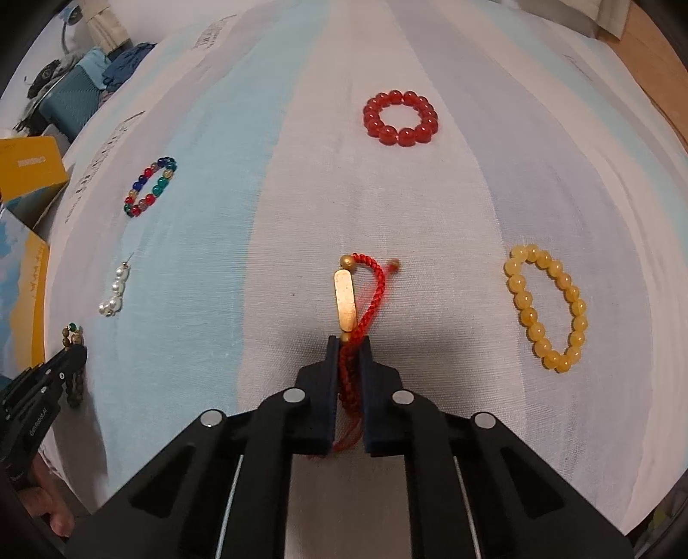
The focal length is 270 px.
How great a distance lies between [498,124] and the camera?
0.182 m

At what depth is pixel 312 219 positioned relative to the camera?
15.0 centimetres

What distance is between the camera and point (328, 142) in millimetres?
179

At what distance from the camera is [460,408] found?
107 mm

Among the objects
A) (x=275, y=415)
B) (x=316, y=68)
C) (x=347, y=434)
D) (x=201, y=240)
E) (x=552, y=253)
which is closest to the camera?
(x=275, y=415)

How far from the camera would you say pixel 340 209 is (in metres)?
0.152

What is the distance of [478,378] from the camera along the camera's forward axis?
0.364 feet

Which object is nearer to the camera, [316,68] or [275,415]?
[275,415]

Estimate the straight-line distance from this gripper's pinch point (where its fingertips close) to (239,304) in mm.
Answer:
66

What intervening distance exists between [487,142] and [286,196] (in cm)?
16.0

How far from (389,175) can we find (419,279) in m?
0.073

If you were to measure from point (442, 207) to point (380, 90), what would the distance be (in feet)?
0.521

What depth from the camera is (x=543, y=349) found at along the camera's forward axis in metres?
0.109

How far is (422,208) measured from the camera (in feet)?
0.485

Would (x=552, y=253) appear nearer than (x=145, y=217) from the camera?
Yes

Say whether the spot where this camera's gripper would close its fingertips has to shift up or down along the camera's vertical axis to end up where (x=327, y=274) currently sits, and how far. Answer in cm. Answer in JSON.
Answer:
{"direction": "up", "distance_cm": 4.0}

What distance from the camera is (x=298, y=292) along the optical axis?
5.26 inches

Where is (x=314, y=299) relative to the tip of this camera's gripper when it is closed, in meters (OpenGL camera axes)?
(-0.020, 0.027, -0.002)

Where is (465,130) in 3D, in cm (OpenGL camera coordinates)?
(9.2, 12.2, -17.7)

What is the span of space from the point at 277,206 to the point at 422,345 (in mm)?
117

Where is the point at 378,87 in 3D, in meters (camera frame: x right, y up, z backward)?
(0.027, 0.195, -0.215)

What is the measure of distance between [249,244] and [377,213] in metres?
0.077

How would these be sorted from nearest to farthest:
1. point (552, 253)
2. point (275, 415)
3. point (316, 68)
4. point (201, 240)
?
point (275, 415) → point (552, 253) → point (201, 240) → point (316, 68)

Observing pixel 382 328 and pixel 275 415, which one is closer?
pixel 275 415

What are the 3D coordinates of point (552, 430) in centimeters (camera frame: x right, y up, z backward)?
(10.9, -8.2, -9.5)

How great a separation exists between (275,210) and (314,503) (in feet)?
0.544

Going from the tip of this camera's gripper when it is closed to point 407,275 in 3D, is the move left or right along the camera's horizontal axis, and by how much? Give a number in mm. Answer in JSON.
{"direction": "right", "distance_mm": 27}
